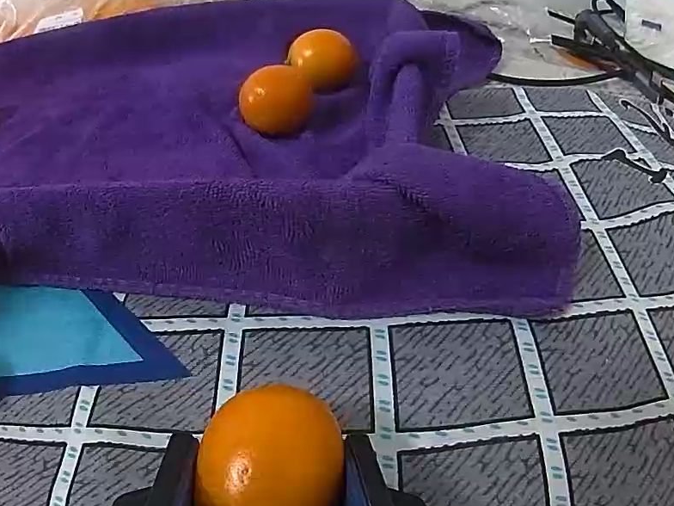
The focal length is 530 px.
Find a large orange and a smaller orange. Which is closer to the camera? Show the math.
Large orange: pixel (270, 457), depth ≈ 9.7 cm
Smaller orange: pixel (275, 95), depth ≈ 20.7 cm
Compare the depths: 9.7 < 20.7
Closer: large orange
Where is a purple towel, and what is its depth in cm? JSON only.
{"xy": [113, 196], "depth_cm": 15.3}
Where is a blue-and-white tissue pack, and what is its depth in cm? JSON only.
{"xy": [662, 26], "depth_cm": 24.3}
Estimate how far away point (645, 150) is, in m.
0.180
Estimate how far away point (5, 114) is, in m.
0.297
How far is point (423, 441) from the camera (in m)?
0.125
